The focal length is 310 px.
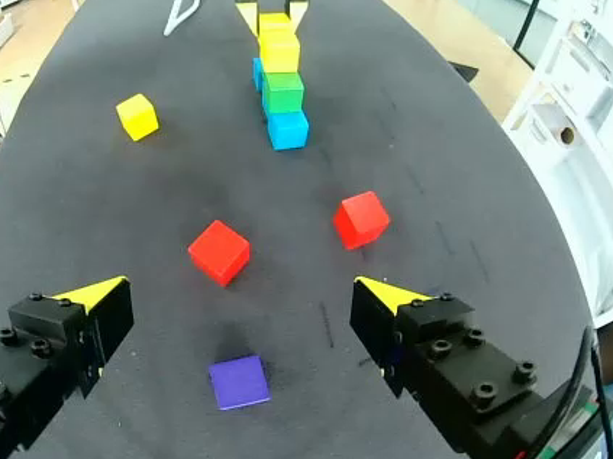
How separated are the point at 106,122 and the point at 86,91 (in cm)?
8.1

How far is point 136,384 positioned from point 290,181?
208mm

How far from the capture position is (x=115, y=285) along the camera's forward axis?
90 mm

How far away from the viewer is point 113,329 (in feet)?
0.275

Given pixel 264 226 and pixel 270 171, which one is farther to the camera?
pixel 270 171

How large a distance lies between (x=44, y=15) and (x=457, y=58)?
13.176ft

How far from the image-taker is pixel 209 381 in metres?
0.184

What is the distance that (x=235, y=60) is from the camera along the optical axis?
0.341 meters

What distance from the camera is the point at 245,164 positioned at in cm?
26.9

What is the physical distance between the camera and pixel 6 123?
1.067 metres

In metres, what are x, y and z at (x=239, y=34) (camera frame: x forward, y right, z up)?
(0.373, -0.090, 0.284)

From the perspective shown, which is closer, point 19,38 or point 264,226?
point 264,226

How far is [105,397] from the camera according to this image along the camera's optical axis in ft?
0.523

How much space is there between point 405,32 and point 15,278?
662mm

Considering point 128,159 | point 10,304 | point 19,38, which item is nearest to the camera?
point 10,304

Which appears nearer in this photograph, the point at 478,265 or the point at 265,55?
the point at 265,55

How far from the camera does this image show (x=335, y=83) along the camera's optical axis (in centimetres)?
34.5

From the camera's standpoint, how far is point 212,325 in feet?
0.665

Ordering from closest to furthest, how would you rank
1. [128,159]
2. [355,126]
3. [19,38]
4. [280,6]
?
[128,159] < [355,126] < [280,6] < [19,38]

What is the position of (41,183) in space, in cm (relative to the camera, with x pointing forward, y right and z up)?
(21.8, -26.0, 3.4)

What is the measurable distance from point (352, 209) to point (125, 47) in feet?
1.308

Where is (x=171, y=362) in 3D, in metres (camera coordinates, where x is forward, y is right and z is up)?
(0.184, -0.087, -0.097)

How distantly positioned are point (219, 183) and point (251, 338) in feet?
0.439
